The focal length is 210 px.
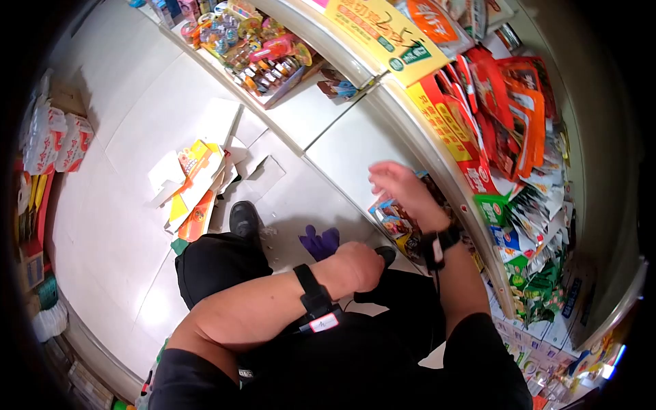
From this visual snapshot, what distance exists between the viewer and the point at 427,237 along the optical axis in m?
0.325

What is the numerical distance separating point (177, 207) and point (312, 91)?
61.5 cm

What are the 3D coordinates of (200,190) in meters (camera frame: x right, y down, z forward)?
(-0.462, -0.065, 0.627)

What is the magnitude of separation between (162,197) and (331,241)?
590 millimetres

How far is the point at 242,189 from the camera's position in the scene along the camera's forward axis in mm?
717

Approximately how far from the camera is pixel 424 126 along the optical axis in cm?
25.6

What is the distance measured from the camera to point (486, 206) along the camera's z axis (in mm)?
282

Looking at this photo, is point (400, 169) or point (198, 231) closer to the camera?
point (400, 169)

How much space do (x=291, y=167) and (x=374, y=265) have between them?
55.4 centimetres

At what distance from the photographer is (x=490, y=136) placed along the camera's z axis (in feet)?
0.610

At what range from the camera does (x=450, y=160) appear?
273 mm

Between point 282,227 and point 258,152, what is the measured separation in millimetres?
298

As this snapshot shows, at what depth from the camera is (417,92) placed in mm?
228

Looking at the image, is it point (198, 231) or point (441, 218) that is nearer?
point (441, 218)

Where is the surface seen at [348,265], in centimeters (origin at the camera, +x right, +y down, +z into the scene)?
(2.2, 8.0, 29.0)

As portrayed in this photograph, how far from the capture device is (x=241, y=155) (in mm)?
697

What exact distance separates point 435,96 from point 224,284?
370 millimetres

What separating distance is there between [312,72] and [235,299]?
24.40 inches

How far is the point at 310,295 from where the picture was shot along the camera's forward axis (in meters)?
0.248

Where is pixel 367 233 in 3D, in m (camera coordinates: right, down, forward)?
(0.144, 0.102, 0.873)
